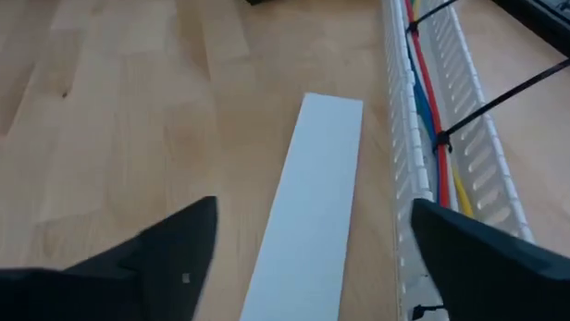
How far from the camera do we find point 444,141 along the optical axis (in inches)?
8.91

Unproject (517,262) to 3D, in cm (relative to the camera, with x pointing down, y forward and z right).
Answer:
(2.1, 6.1, 4.8)

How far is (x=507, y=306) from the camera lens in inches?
2.47

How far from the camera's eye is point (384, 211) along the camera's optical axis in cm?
20.4

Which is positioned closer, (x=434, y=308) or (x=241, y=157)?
(x=434, y=308)

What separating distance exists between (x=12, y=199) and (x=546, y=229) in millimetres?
368

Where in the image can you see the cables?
[427, 90]

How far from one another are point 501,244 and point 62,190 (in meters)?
0.260

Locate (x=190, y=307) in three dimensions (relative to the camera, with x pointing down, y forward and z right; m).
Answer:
(0.040, 0.081, -0.026)

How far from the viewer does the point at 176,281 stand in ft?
0.236

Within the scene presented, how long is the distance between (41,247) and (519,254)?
0.813 feet

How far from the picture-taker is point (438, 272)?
0.282 feet

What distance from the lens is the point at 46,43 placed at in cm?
32.7

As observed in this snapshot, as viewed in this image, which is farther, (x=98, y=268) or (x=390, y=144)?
(x=390, y=144)

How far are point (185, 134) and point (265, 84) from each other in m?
0.087

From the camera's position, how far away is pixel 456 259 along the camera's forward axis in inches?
3.07

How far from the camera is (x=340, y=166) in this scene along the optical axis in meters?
0.226
